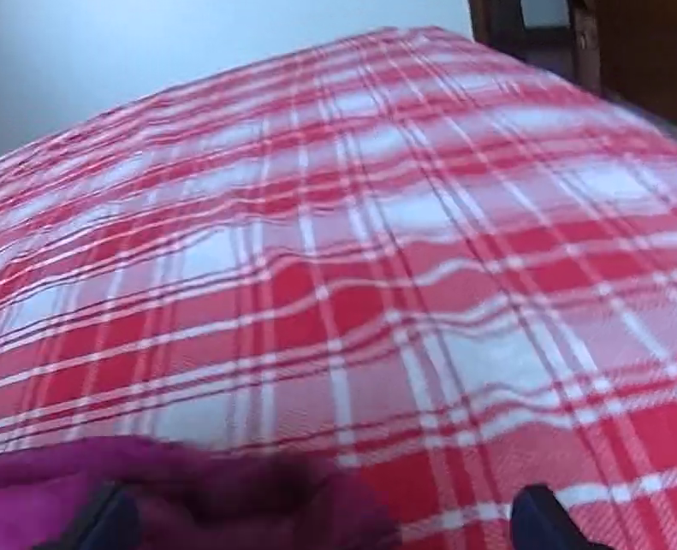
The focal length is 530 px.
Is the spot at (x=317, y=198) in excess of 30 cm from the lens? Yes
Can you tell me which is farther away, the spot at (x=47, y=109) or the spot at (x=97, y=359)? the spot at (x=47, y=109)
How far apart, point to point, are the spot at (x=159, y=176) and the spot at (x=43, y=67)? I get 177.9 cm.
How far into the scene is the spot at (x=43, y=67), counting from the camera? Looks like 183.9 cm.
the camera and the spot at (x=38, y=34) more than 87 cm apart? Yes
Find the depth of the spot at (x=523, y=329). The depth is 26.3 cm.
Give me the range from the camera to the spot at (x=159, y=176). Approximately 60.3 cm.
